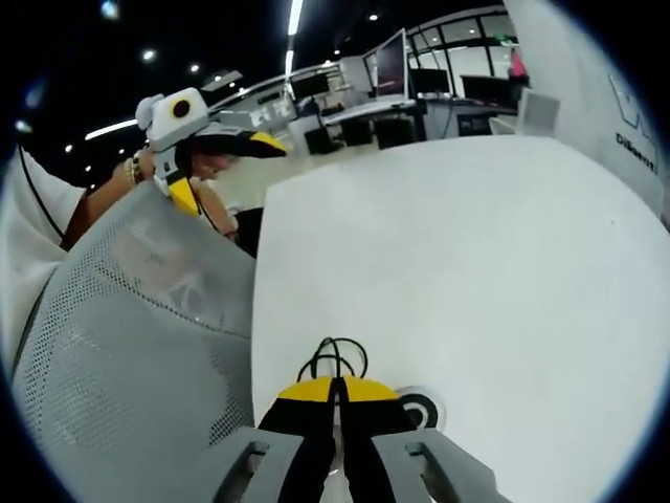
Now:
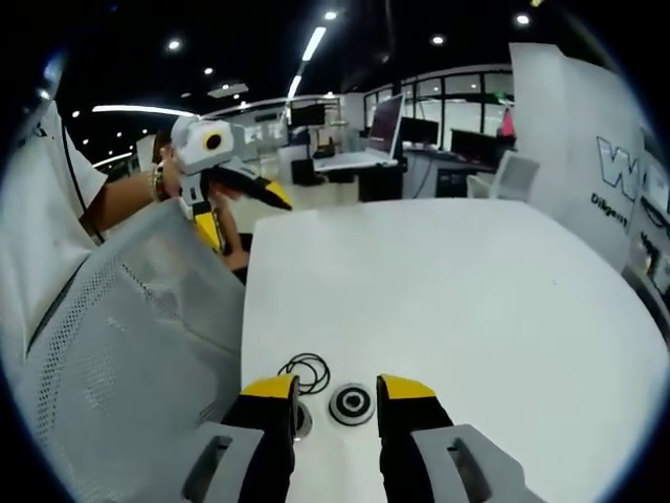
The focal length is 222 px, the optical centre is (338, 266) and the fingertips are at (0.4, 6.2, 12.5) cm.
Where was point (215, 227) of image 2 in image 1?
[191, 193]
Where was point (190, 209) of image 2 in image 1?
[164, 182]
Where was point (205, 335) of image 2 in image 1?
[213, 325]
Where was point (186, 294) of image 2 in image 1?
[184, 283]
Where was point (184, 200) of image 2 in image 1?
[158, 176]
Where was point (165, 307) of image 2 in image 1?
[159, 302]
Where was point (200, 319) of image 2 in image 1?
[203, 308]
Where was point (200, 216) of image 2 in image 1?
[174, 185]
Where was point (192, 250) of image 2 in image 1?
[181, 232]
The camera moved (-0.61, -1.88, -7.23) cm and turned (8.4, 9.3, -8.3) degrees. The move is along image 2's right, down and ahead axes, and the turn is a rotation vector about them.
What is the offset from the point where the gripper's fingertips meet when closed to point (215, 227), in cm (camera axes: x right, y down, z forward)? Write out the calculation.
In image 1: (191, 193)
Lens distortion: too large to triangulate
Depth ≈ 21.4 cm
Right of the camera ≈ -13.5 cm
Down from the camera ≈ -4.2 cm
From the fingertips = (right, down, depth) − fingertips = (-13.5, -4.2, 21.4) − (0.4, 6.2, 12.5) = (-13.9, -10.4, 8.9) cm
If I closed now, would that point be between the fingertips? no
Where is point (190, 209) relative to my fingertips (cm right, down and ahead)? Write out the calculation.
In image 1: (164, 182)
Lens distortion: too large to triangulate
Depth ≈ 21.0 cm
Right of the camera ≈ -17.2 cm
Down from the camera ≈ -6.6 cm
From the fingertips = (right, down, depth) − fingertips = (-17.2, -6.6, 21.0) − (0.4, 6.2, 12.5) = (-17.6, -12.8, 8.5) cm
If I closed now, would that point be between the fingertips? no
